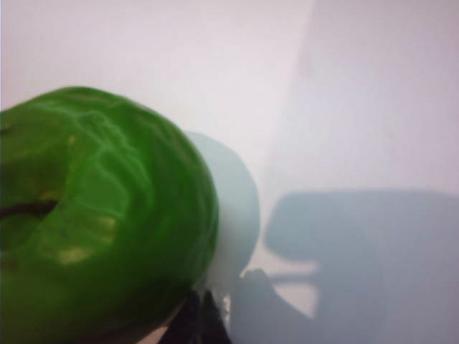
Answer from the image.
whats the distance to the apple from the gripper fingers
about 39 mm
